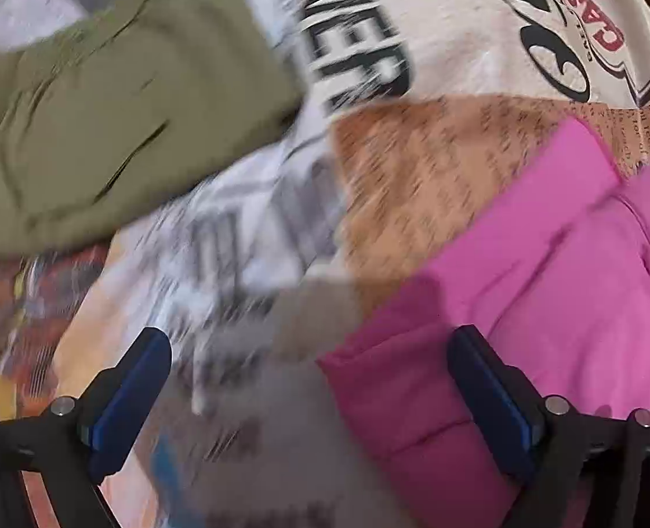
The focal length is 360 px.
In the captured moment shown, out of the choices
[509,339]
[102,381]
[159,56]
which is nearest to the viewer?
[102,381]

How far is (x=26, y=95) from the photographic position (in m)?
0.17

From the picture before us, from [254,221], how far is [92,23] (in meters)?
0.23

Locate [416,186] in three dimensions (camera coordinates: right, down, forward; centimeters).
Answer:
(4.1, -3.4, 15.4)

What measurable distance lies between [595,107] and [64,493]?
290 millimetres

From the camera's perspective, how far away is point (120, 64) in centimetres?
17.2

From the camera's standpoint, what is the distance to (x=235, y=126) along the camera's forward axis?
154 millimetres

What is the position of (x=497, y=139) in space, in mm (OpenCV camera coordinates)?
(87, -60, 155)

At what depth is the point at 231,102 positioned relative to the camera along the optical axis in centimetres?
15.4

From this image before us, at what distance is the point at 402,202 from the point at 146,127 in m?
0.14

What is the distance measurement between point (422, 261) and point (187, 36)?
0.18 metres

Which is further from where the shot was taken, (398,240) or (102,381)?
(398,240)

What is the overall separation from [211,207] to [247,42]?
89mm

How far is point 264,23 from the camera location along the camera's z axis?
0.18m

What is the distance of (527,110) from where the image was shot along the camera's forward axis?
0.15m

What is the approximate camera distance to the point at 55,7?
20.3 cm

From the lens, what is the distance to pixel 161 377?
0.10 meters

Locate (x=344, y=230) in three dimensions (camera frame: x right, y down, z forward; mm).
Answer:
(8, -14, 145)

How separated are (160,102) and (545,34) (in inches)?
9.03

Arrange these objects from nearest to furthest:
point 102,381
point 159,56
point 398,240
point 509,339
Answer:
point 102,381 < point 509,339 < point 398,240 < point 159,56

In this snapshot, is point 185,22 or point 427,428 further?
point 185,22

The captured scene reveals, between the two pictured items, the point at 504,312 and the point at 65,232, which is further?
the point at 65,232

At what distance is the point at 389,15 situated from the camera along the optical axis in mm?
140
